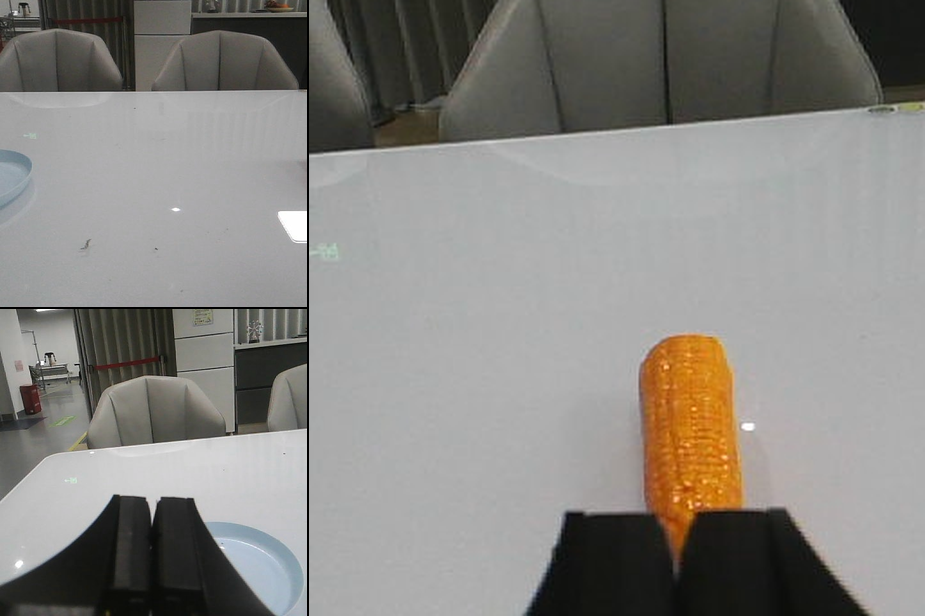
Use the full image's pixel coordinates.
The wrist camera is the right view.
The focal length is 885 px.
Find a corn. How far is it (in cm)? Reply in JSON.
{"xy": [691, 429], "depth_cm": 36.4}
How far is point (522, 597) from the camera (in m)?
0.345
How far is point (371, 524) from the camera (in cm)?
38.9
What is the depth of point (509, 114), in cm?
97.8
